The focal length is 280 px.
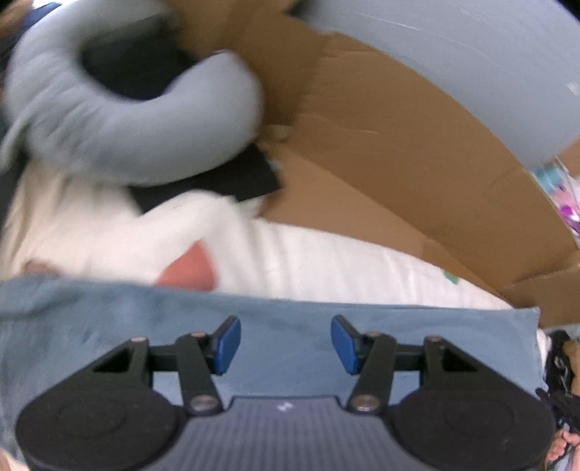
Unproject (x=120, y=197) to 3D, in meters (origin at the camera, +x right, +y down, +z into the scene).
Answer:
(-0.178, -0.042, 0.250)

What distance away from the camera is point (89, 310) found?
0.195m

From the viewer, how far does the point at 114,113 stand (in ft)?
0.627

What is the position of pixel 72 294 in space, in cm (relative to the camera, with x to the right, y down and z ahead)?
(-19.9, 5.1, 19.0)

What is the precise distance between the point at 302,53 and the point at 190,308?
0.332m

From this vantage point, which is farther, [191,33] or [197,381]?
[191,33]

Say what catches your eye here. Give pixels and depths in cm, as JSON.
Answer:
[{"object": "grey-blue U-shaped cushion", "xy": [113, 128], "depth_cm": 19.5}]

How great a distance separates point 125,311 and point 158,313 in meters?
0.032

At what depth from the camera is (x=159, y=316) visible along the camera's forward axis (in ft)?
0.697

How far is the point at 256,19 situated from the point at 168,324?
0.348 metres

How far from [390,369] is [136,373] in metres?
0.075

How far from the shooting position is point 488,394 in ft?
0.159

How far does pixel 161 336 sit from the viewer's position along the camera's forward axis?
20.5 centimetres

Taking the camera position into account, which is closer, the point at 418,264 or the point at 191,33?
the point at 191,33

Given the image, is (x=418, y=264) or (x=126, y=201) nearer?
(x=126, y=201)

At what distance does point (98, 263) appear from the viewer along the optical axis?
8.93 inches

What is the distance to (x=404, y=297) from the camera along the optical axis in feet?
1.085

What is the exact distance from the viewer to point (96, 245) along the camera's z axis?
23.0 cm
